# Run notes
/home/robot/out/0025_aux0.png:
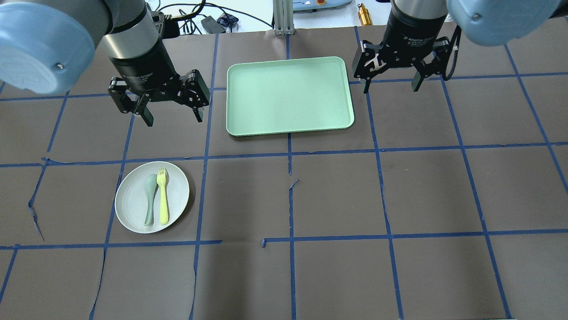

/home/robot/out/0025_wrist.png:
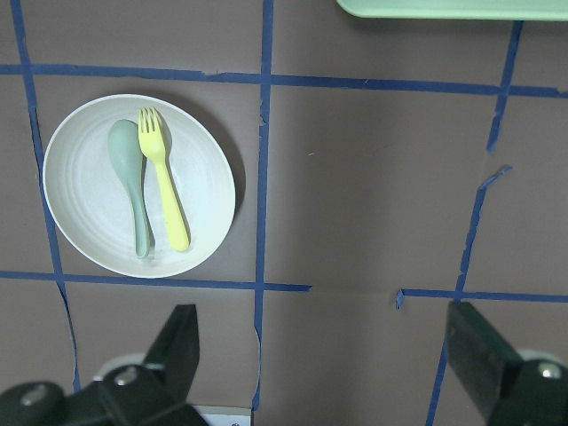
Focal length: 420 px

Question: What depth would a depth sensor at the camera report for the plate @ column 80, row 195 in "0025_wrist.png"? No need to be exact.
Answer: Approx. 45 cm.

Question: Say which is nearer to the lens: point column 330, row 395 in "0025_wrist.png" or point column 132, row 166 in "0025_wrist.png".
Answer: Point column 132, row 166 in "0025_wrist.png".

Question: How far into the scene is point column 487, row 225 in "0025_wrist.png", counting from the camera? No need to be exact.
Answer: Approx. 47 cm.

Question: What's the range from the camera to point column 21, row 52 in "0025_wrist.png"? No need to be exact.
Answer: Approx. 41 cm.

